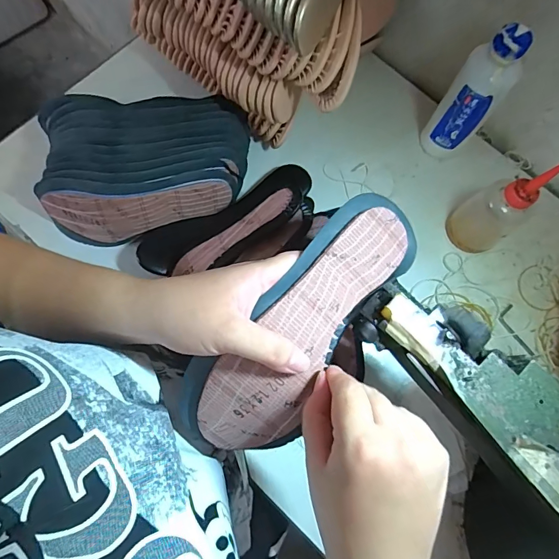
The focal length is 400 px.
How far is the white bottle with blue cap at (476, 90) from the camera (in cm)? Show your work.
Endpoints: (525, 25), (428, 154)
Real size ≈ 18.4 cm
Size in pixels = √((525 − 428)² + (154 − 25)²) = 161 px
Distance = focal length × real size ÷ size in pixels = 400 × 18.4 ÷ 161 = 45.7 cm
